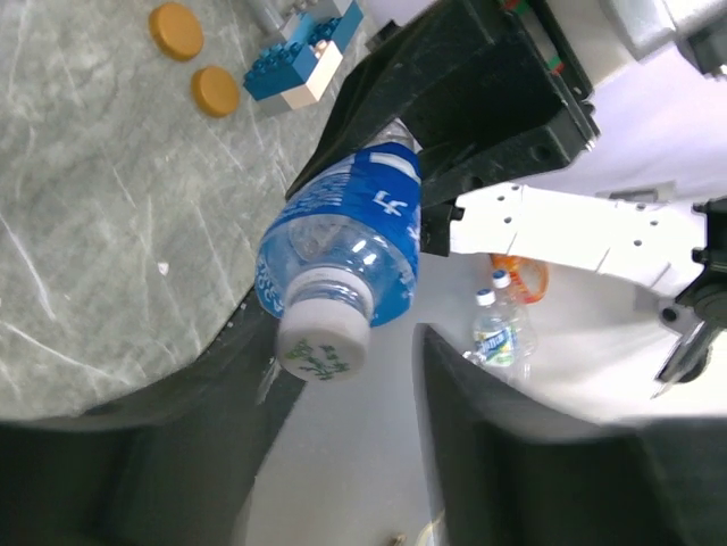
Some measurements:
Would a block dropped immediately to the image-left of the bottle seen at (336, 270) crowd the space between the bottle seen at (336, 270) and the white cap seen at (501, 278)?
No
When adding a border on one side to centre the white cap seen at (501, 278), which side is left without a border, right or left?
Left
